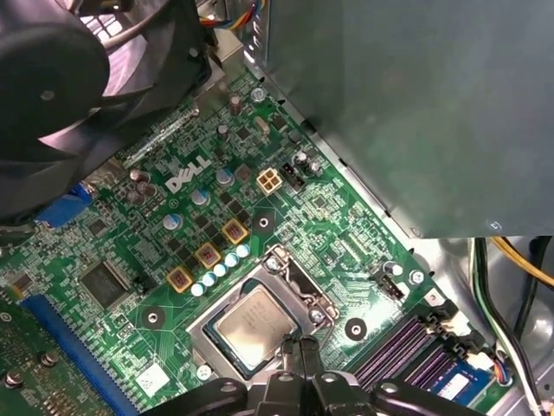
depth from camera for the point at (190, 325)
I need it in centimetres. 17.4 cm.
In this image, which is closer: the point at (376, 161) or the point at (516, 333)? The point at (376, 161).
What's the difference between how far the cpu at (253, 323) is and how far the point at (62, 81) is from the camera? I need it in centimetres. 8.6 cm.
So how far away from us is the point at (170, 194) in this picture? I need it in centimetres. 18.3 cm.
Guess how far the point at (427, 87) is from the lens. I need it in centimetres. 10.3 cm.
What's the camera depth reading for the point at (361, 47)? I need it in centimetres. 11.5 cm.
How much distance lies between the cpu at (253, 323) and the point at (427, 87), point to point? I need it in centimetres. 13.1 cm.
